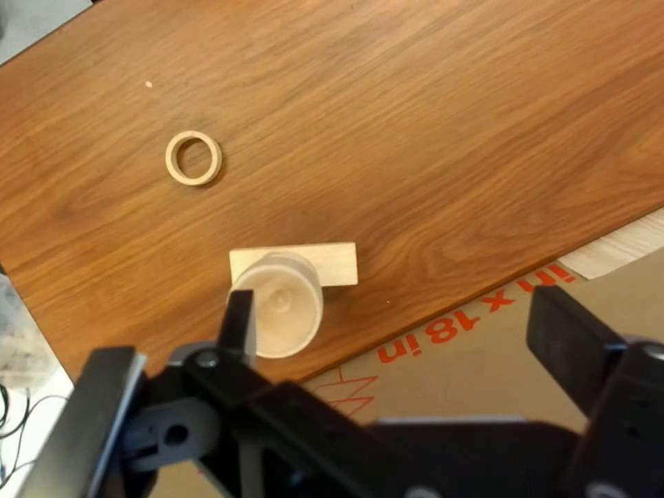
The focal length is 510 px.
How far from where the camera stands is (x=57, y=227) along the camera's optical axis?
15.71 inches

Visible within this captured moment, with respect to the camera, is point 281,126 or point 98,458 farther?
point 281,126

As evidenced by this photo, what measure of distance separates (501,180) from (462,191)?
29mm

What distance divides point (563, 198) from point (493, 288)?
0.083 meters

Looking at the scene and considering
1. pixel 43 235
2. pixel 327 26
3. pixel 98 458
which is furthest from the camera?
pixel 43 235

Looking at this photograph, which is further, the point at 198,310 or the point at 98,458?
the point at 198,310

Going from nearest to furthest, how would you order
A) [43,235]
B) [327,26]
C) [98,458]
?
[98,458] < [327,26] < [43,235]

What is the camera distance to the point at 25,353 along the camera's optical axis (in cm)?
110.4

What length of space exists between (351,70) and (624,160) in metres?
0.208

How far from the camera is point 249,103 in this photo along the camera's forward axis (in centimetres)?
38.1

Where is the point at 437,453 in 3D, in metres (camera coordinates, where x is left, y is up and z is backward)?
(-0.018, -0.034, -0.086)

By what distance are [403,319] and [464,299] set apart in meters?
0.049

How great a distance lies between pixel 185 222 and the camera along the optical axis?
394 mm

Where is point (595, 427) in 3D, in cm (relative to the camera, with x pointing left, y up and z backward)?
(-4.2, -2.8, -8.2)

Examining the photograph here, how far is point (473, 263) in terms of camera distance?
0.391m

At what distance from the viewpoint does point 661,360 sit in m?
0.108

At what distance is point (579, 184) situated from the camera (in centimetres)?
38.0

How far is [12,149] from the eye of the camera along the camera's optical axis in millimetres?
392

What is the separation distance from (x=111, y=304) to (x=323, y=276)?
0.614ft

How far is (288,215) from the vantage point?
39.1 centimetres

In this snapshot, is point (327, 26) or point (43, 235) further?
point (43, 235)

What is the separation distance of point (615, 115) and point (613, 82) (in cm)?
2.3

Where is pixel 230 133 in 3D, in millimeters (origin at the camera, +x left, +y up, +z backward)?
(78, 89, -384)
